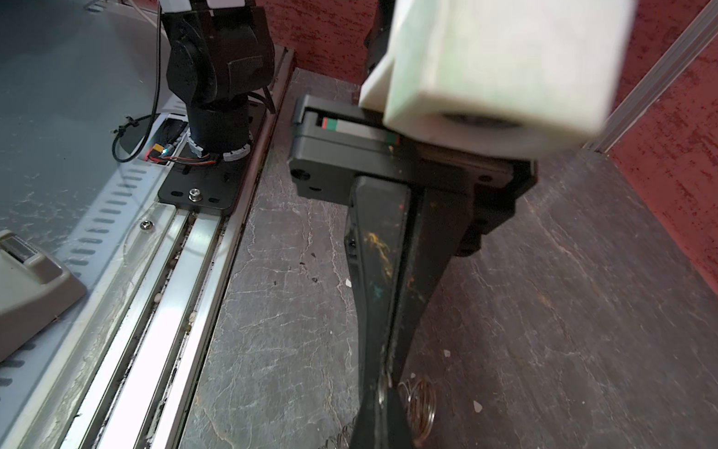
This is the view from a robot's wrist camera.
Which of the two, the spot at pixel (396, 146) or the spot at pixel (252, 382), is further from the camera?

the spot at pixel (252, 382)

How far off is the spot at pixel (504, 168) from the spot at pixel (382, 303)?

around 7.1 cm

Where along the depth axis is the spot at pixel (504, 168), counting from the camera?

around 12.3 cm

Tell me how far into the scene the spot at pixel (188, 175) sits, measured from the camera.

around 34.1 cm

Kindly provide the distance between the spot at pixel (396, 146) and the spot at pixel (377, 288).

around 4.9 cm

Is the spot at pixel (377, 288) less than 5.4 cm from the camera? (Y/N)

N

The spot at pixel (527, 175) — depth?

around 12.2 cm

